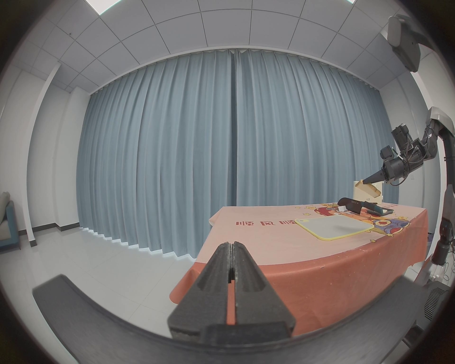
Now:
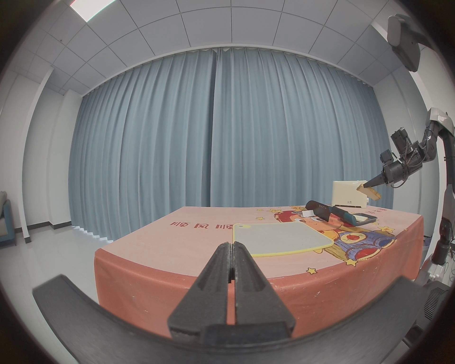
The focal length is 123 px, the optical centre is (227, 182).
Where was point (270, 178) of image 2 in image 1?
[292, 178]
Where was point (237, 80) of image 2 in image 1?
[257, 82]
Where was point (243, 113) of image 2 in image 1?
[265, 115]
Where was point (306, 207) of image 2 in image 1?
[338, 204]
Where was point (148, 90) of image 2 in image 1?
[166, 88]
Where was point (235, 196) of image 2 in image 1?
[260, 196]
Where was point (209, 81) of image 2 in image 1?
[229, 82]
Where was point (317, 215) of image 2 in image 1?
[349, 210]
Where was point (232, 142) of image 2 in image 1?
[256, 143]
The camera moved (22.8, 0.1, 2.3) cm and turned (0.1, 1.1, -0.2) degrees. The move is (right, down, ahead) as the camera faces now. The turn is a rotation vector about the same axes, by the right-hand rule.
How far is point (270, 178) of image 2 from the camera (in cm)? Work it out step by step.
In image 1: (292, 178)
Lens distortion: too large to triangulate
Depth by eye ≈ 119.4 cm
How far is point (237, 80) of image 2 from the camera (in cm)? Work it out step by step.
In image 1: (257, 82)
Lens distortion: too large to triangulate
Depth by eye ≈ 120.7 cm
